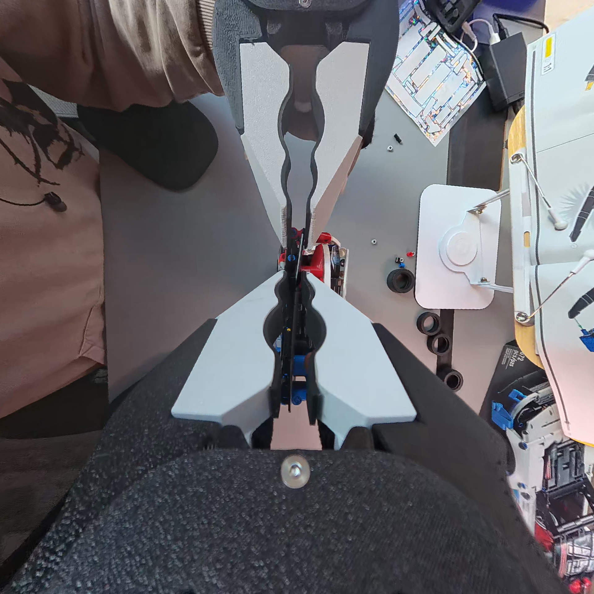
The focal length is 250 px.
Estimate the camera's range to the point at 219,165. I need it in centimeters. It's roughly 39.8 centimeters from the lens.
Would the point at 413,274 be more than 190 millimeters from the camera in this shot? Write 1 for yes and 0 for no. 1
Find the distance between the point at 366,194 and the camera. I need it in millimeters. About 438 millimeters from the camera.
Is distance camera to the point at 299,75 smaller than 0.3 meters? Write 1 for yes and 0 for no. 1
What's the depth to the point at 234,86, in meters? Depth: 0.127 meters.
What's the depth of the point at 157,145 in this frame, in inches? That's 14.4 inches.
